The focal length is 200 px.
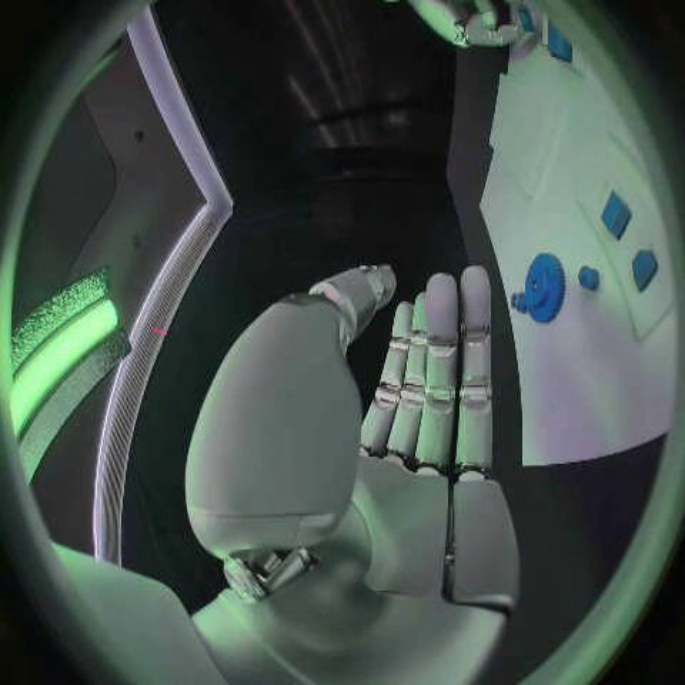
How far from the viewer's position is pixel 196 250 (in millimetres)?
1108

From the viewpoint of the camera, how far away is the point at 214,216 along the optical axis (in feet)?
4.003

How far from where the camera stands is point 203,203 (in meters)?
1.203

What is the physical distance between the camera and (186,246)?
1066 mm

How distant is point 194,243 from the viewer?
110.8cm
